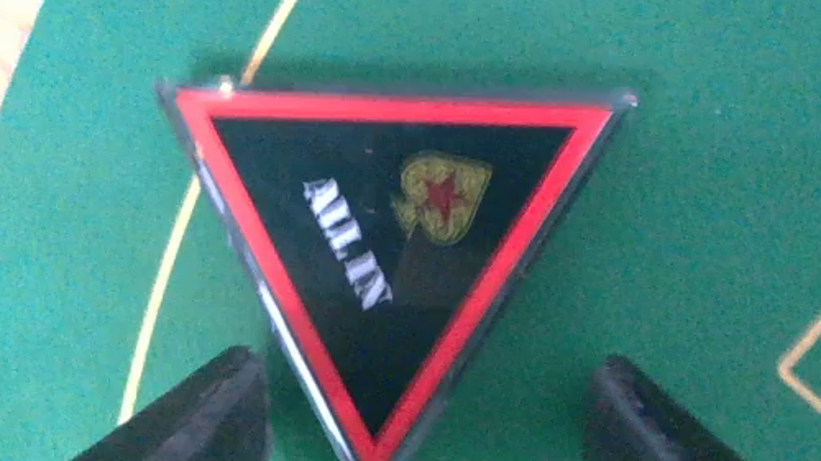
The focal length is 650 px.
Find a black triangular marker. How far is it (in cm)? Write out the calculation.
Location: (386, 214)
Endpoints: (159, 88), (499, 302)
Size in pixels = √((499 − 159)² + (302 − 88)²) = 402 px
Actual size ≈ 5.7 cm
Distance from the camera = focal length × actual size / size in pixels = 650 × 5.7 / 402 = 9.2 cm
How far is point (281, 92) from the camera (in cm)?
9.1
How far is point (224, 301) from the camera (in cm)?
10.0
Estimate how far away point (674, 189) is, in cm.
9.6
